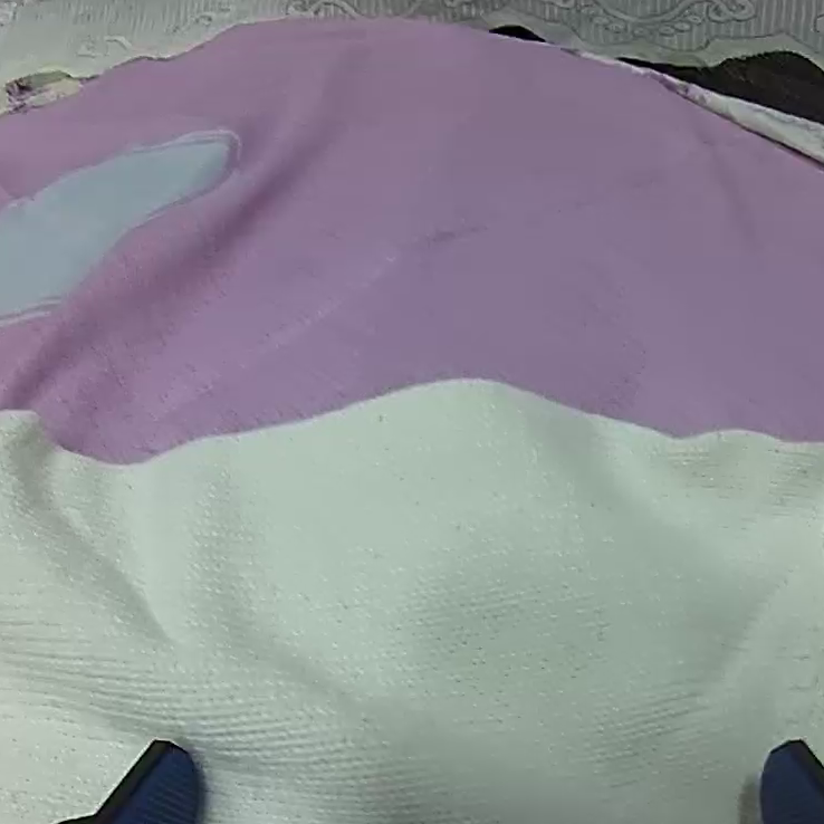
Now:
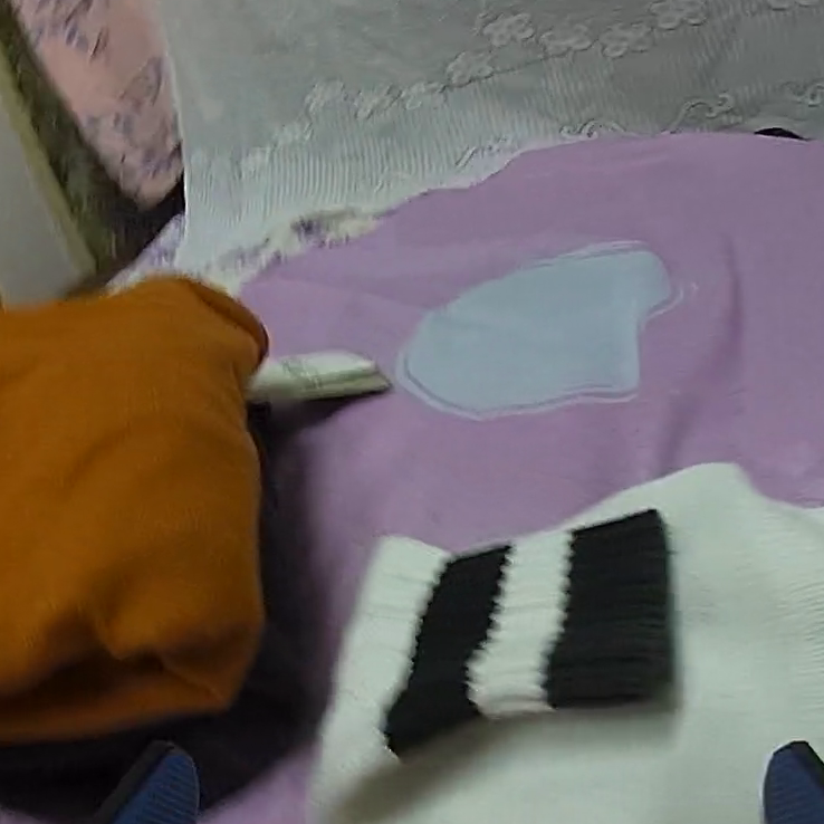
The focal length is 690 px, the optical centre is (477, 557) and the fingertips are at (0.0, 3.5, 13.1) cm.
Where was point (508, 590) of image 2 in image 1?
out of view
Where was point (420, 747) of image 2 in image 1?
out of view
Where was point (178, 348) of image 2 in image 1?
out of view
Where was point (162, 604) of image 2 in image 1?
out of view
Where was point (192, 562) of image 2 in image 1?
out of view
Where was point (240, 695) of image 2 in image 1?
out of view
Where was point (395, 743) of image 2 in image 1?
out of view
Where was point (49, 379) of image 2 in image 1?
out of view
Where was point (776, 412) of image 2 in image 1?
[203, 337]
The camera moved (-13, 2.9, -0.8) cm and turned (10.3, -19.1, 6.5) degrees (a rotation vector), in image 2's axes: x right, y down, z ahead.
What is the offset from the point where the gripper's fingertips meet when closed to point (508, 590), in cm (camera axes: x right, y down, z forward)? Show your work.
Same point in image 1: out of view, so can't triangulate
Depth by eye ≈ 17.1 cm
Right of the camera = (x − centre x) × depth / focal length = (508 − 477) × 17.1 / 690 = 0.8 cm
Down from the camera = (y − centre y) × depth / focal length = (590 − 557) × 17.1 / 690 = 0.8 cm
From the fingertips = (right, down, depth) − fingertips = (0.8, 0.8, 17.1) − (0.0, 3.5, 13.1) = (0.8, -2.7, 4.0) cm
Between the fingers? no
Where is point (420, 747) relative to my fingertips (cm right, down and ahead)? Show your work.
Same point in image 1: out of view, so can't triangulate
Depth by eye ≈ 15.4 cm
Right of the camera ≈ -1.3 cm
Down from the camera ≈ 4.4 cm
From the fingertips = (right, down, depth) − fingertips = (-1.3, 4.4, 15.4) − (0.0, 3.5, 13.1) = (-1.3, 0.9, 2.3) cm
Between the fingers? no
